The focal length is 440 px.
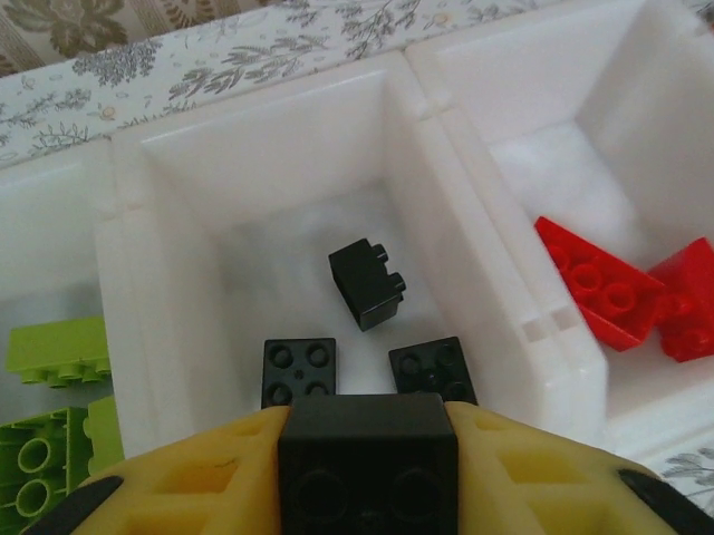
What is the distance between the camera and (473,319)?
0.555 feet

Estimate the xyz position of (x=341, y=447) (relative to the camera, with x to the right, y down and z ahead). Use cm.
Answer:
(-0.3, 3.0, 7.4)

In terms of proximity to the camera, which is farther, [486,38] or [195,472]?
[486,38]

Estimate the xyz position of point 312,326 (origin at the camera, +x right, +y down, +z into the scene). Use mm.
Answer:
(-23, 28, 214)

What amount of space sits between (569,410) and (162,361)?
0.415 feet

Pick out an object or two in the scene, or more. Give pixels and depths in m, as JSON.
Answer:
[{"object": "black brick", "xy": [367, 474], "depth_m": 0.074}]

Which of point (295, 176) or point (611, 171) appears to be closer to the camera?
point (295, 176)

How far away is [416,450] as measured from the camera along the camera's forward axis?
0.073m

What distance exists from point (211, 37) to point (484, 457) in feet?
1.044

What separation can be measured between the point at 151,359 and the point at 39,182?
8.8cm

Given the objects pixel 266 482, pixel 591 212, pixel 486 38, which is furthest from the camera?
pixel 591 212

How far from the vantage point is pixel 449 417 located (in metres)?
0.082

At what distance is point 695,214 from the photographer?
19.7 cm

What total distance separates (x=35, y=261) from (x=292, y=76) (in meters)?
0.179

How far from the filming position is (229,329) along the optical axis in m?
0.207

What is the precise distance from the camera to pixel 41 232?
18.5cm

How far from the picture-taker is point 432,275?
212 mm

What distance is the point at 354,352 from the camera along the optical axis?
0.208m
